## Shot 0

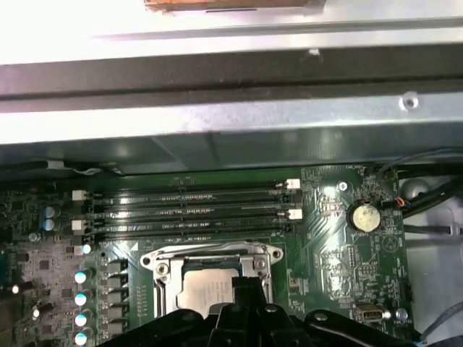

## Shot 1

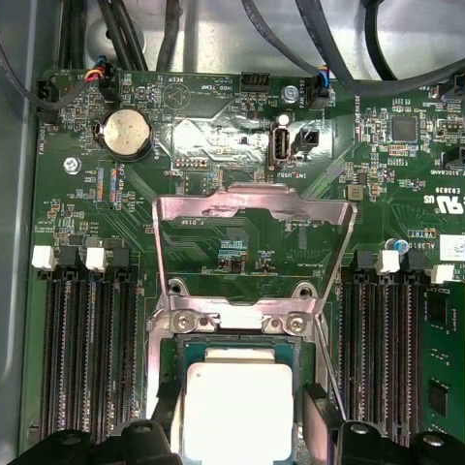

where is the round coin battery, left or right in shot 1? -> left
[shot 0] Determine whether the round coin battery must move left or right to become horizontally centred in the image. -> left
